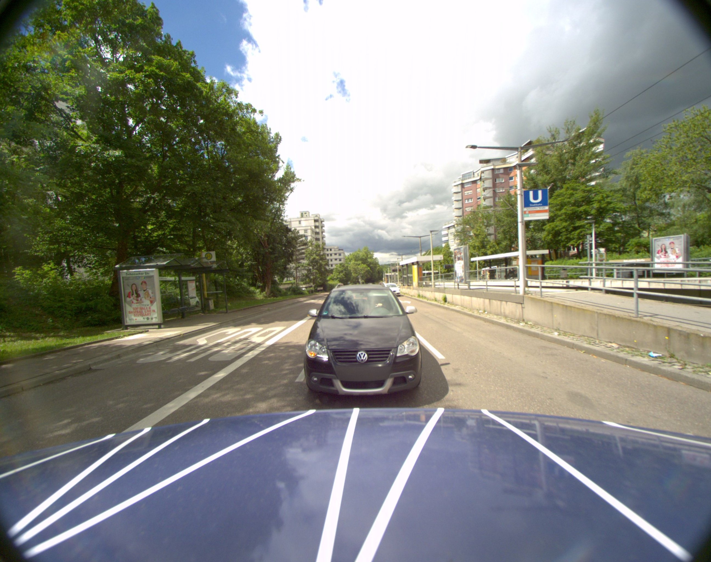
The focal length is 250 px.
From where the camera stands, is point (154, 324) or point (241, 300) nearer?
point (154, 324)

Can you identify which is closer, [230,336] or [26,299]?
[230,336]

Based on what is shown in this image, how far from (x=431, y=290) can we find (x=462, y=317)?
23.5ft

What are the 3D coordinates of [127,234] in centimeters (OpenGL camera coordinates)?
(-1206, 260, -1312)

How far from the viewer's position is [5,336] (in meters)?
8.53

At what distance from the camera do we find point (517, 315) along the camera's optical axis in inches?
311

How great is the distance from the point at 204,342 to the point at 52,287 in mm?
11510

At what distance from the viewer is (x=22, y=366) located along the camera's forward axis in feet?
17.9

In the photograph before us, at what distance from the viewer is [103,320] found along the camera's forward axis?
10957 mm

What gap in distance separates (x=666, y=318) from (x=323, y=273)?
42.5m

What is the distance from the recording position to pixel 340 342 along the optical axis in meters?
3.33

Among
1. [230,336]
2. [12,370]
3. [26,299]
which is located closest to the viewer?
[12,370]

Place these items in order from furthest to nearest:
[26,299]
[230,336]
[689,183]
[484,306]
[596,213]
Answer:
[596,213] > [689,183] > [26,299] > [484,306] > [230,336]

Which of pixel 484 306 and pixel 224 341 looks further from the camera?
pixel 484 306

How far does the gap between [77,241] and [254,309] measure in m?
9.84

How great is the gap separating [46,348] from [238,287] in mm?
19584

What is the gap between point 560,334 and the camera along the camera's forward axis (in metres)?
6.08

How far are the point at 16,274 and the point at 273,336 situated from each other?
21.2m

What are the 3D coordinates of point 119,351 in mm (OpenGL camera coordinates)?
(-6074, -1737, -6385)

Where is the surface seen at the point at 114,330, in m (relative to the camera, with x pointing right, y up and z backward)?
(-10.36, -2.01, -10.68)

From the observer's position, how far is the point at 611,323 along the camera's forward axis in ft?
15.9

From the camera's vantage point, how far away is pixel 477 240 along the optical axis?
53033 millimetres

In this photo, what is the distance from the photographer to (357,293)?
490 cm
